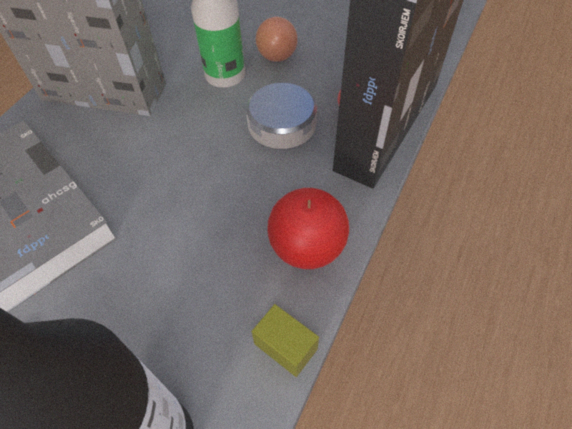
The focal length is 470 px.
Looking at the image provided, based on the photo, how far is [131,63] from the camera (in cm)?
53.7

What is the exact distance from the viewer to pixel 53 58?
1.826 feet

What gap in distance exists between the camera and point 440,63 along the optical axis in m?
0.58

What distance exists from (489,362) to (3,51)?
2012 millimetres

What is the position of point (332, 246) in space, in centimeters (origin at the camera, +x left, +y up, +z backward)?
(-4.3, -2.9, -43.8)

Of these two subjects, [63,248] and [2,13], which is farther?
[2,13]

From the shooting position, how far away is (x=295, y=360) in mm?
398

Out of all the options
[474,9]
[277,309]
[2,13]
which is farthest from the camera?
[474,9]

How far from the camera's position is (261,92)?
0.58 m

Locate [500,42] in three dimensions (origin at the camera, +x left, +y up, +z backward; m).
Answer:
(-0.826, 0.663, -1.832)

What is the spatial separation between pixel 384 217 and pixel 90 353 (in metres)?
0.36

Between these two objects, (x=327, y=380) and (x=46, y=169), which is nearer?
(x=46, y=169)

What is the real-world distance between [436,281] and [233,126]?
0.89 meters

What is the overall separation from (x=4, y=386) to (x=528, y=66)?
1.96 meters

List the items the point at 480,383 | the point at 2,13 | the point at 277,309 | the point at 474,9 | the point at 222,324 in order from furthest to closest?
the point at 480,383, the point at 474,9, the point at 2,13, the point at 222,324, the point at 277,309

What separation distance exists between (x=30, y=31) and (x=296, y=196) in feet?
1.17

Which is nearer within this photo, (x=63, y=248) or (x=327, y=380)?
(x=63, y=248)

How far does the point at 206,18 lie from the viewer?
0.55 metres

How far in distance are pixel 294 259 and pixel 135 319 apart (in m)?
0.17

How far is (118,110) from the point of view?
0.61 metres

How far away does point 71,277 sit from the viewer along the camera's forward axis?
48.5 centimetres

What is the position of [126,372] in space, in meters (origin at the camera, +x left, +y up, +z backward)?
(0.082, -0.081, -0.245)

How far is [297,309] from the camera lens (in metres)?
0.46
